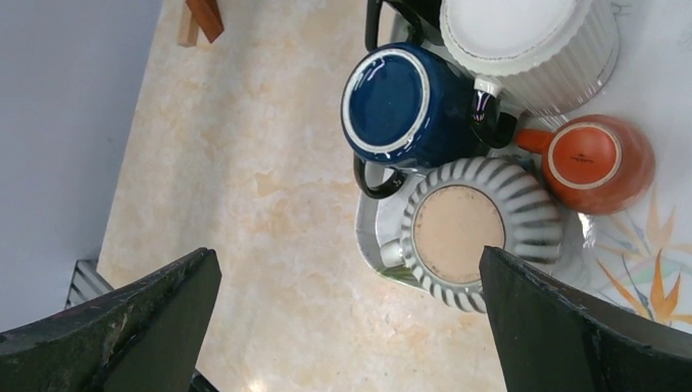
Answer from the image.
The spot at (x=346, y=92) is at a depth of 12 inches.
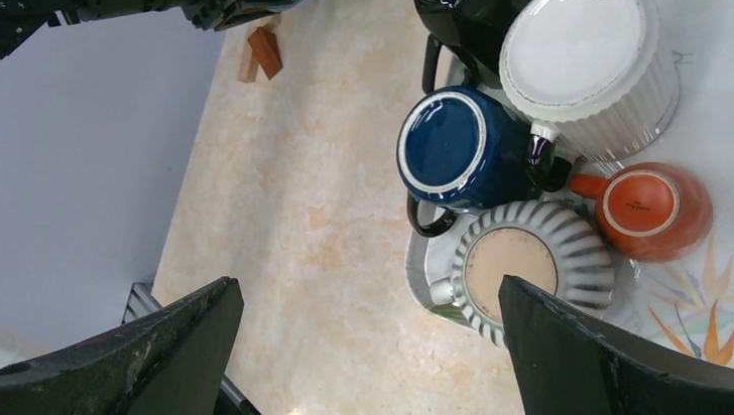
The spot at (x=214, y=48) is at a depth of 29 inches.
